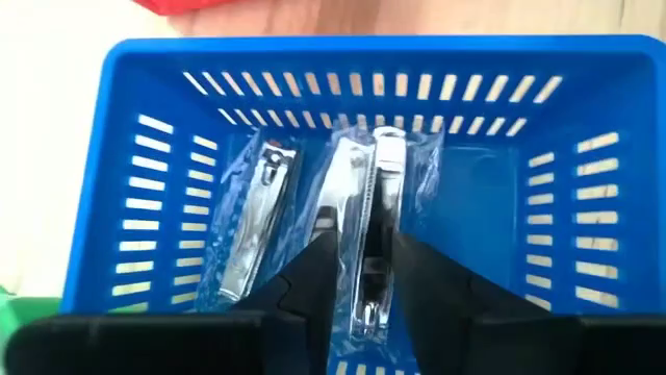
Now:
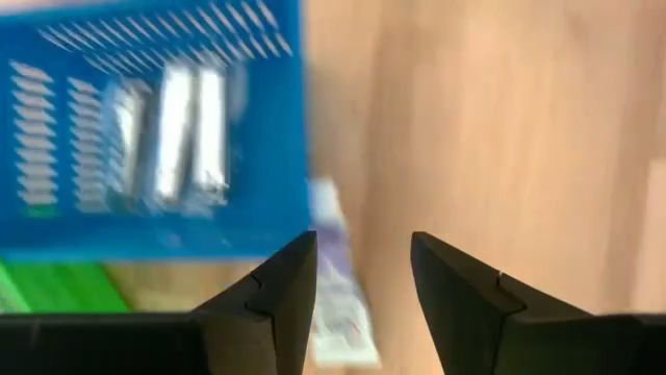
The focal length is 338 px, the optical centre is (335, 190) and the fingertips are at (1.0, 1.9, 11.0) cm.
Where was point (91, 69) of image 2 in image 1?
[221, 124]
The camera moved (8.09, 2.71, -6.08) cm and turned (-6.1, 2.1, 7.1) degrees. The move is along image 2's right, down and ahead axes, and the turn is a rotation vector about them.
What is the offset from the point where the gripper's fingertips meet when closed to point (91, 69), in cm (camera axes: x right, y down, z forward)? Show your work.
In image 1: (221, 124)
Lens distortion: small
With the camera's turn undone = (221, 124) rotated by (6.1, -2.1, -7.1) degrees = (194, 101)
Disparity in x = 194 - 91 = 103 px
Pixels from centre = 194 - 335 = -141 px
Depth = (focal length * move right - pixels from centre * move ahead) / disparity = (338 * 8.09 - (-141) * (-6.08)) / 103 = (2734.42 - 857.28) / 103 = 1877.14 / 103 = 18.2 cm
Right of the camera: about -13.4 cm
Down from the camera: about -6.6 cm
From the fingertips = (right, down, depth) - fingertips = (-13.4, -6.6, 18.2) - (1.0, 1.9, 11.0) = (-14.4, -8.5, 7.2) cm
Between the fingers? no
